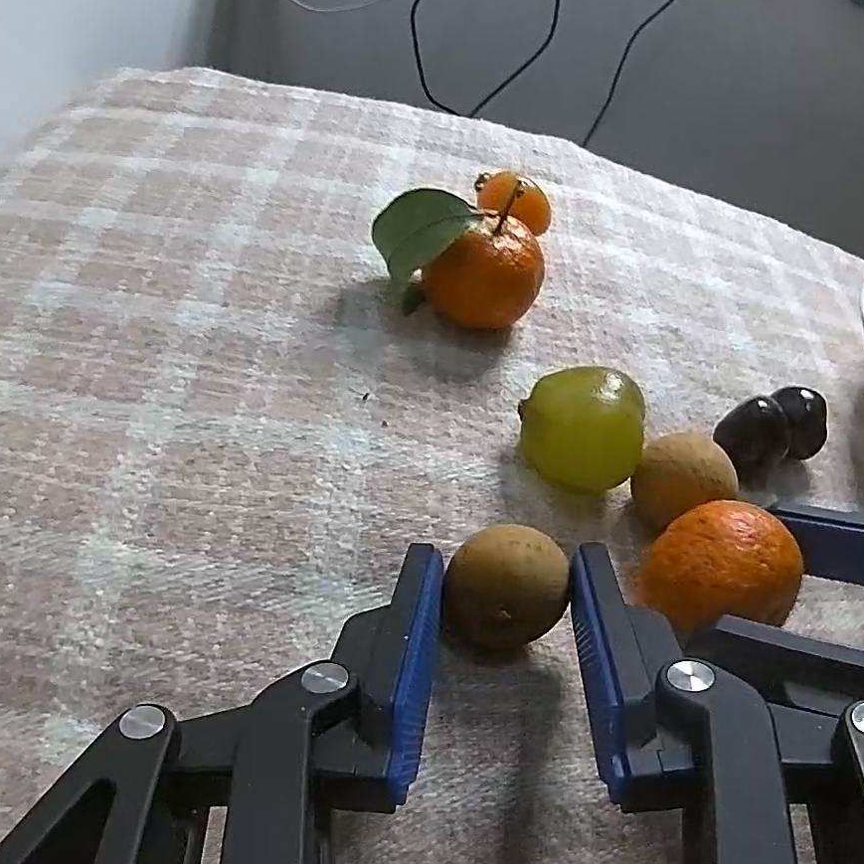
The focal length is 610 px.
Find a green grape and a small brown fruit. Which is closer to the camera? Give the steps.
Green grape: at (582, 419), depth ≈ 15.0 cm
Small brown fruit: at (505, 589), depth ≈ 11.4 cm
Compare the depths: 11.4 < 15.0
Closer: small brown fruit
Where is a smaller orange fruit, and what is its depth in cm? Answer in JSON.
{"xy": [726, 558], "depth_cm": 12.1}
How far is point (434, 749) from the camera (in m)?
0.105
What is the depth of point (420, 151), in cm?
25.1
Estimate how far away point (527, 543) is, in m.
0.119
